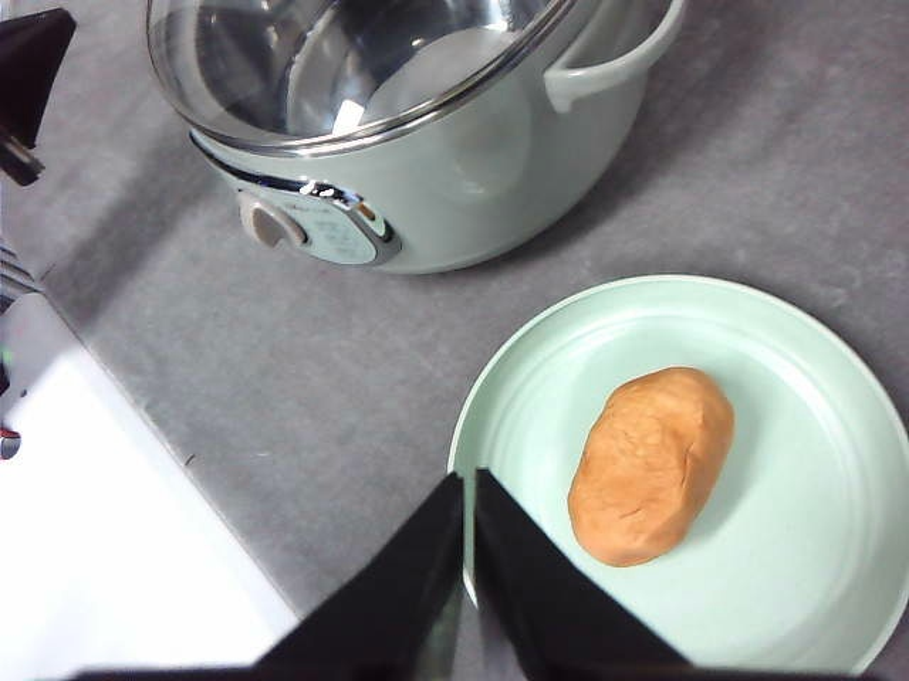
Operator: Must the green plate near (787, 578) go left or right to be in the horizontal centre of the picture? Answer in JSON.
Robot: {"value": "left"}
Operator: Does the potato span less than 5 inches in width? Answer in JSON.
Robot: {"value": true}
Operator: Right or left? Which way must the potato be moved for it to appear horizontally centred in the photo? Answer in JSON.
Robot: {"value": "left"}
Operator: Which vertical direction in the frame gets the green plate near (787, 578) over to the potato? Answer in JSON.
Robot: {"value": "up"}
